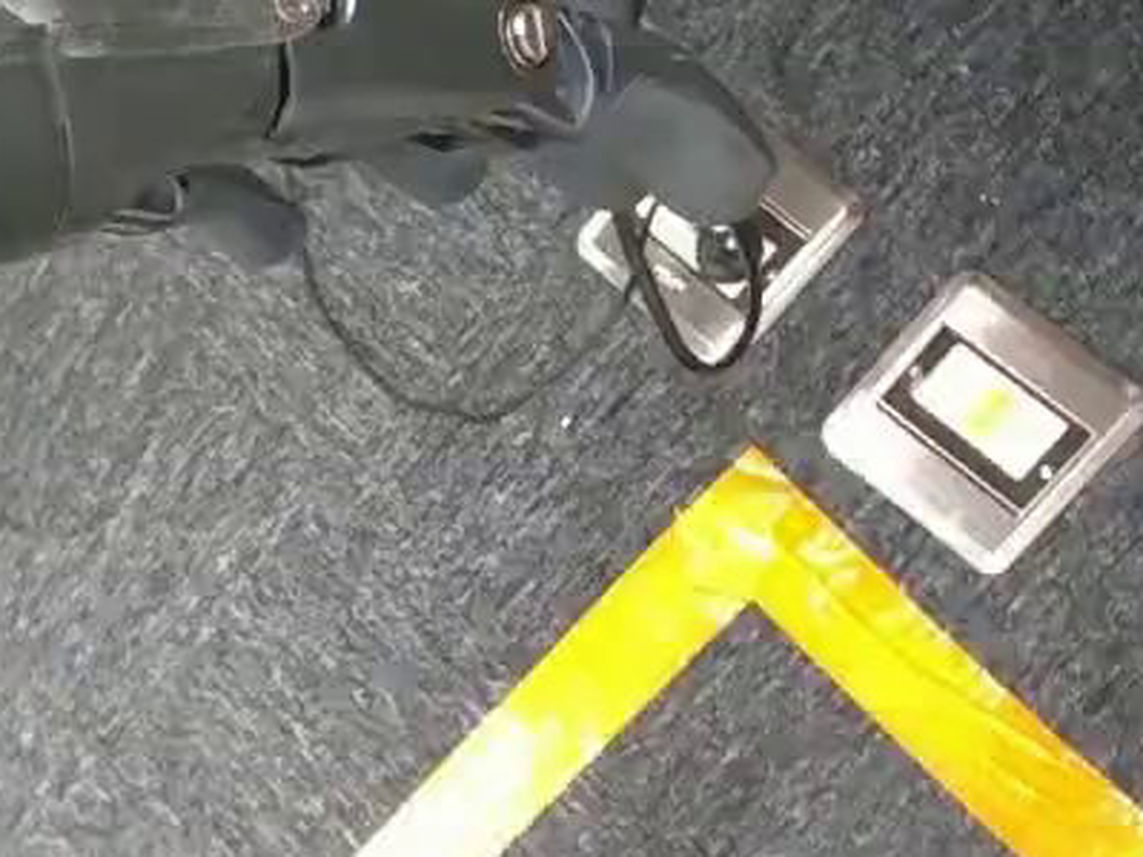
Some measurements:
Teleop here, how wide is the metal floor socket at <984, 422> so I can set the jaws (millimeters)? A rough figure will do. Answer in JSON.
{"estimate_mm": 116}
